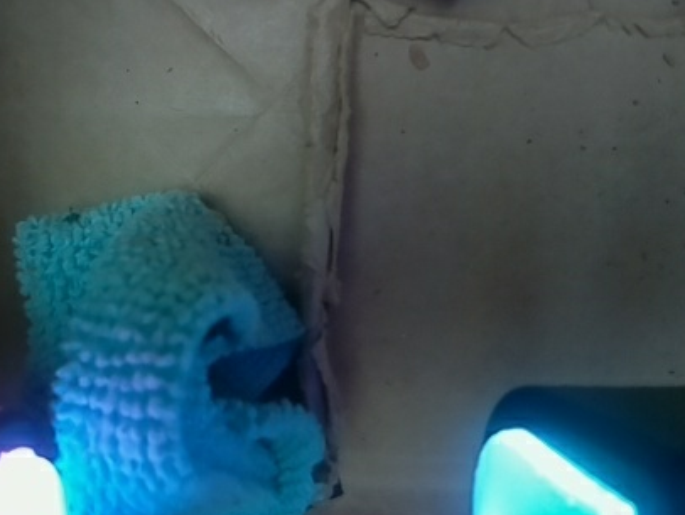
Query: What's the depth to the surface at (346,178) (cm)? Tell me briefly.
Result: Somewhere near 10.3 centimeters.
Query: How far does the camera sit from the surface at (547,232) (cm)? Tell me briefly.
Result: Around 10.7 centimeters.
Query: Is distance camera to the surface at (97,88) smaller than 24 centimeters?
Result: Yes.
